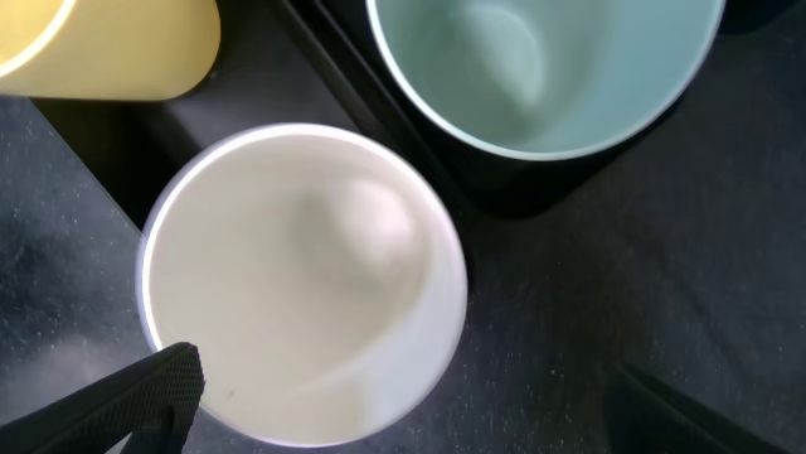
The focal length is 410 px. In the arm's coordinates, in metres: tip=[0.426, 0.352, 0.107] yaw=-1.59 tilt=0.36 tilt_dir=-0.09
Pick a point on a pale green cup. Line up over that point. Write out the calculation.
Pale green cup: at (542, 69)
Where the gripper would land: (399, 293)
Offset right in the picture ≈ 0.056 m
Offset up in the picture ≈ 0.091 m
Picture right, in the arm's axes = (cos(yaw), sin(yaw)) = (cos(-1.59), sin(-1.59)) = (-0.019, -1.000)
Picture up, in the arm's axes = (-sin(yaw), cos(yaw)) = (1.000, -0.019)
Move = offset right × picture right + offset up × picture up = 0.056 × (-0.019, -1.000) + 0.091 × (1.000, -0.019) = (0.090, -0.058) m
Target = tip + move = (0.426, 0.352) + (0.090, -0.058) = (0.516, 0.294) m
Distance to move = √(0.090² + (-0.058)²) = 0.107 m
Lined up already (within 0.02 m)? 0.107 ≥ 0.02, so no
